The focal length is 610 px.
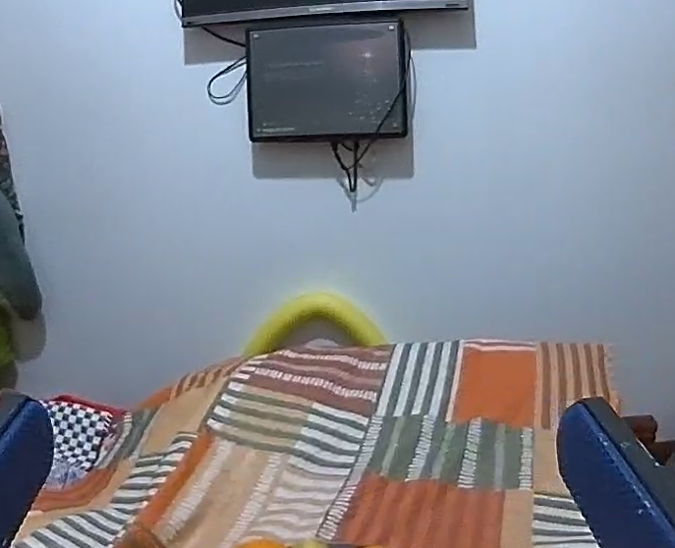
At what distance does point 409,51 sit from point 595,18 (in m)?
0.503

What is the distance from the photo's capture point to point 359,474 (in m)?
0.685

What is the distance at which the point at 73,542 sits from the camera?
1.795 feet

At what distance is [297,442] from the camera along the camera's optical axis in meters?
0.737

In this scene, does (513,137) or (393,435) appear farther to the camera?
(513,137)

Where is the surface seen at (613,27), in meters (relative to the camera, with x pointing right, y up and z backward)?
(0.721, 0.619, -1.358)

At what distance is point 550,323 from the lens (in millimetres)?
1554

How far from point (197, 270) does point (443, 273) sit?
66.2 cm

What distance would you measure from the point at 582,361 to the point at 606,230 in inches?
28.64

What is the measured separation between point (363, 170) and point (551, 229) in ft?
1.677

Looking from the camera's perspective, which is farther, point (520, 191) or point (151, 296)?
point (151, 296)

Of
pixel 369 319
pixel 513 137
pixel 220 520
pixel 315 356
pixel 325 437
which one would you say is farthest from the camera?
pixel 369 319

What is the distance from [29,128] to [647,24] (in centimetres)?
177.0

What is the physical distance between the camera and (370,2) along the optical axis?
4.454 ft

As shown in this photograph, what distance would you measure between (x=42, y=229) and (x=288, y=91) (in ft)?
2.848

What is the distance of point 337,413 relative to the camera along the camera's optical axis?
78.4 cm

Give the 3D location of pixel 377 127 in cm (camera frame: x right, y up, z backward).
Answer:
(9.8, 34.8, -141.7)

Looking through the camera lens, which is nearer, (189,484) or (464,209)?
(189,484)

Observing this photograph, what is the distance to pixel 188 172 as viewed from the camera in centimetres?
158.4

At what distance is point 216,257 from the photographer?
1628 mm

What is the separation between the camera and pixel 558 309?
1.543 m

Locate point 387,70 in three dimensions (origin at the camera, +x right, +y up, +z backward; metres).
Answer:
(0.122, 0.480, -1.382)

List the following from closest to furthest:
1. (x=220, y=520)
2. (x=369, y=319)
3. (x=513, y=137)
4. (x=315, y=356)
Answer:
1. (x=220, y=520)
2. (x=315, y=356)
3. (x=513, y=137)
4. (x=369, y=319)
